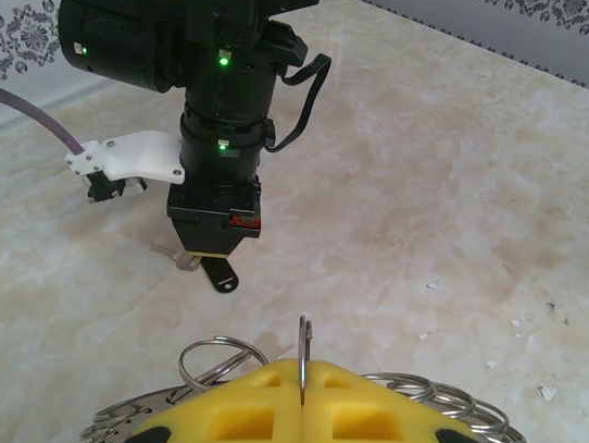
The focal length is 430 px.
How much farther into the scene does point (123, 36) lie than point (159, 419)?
17.7 centimetres
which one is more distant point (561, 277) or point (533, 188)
point (533, 188)
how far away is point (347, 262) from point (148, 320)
17.9 centimetres
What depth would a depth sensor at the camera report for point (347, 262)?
39.2 centimetres
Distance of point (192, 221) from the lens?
31.5 centimetres
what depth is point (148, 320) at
35.1 centimetres
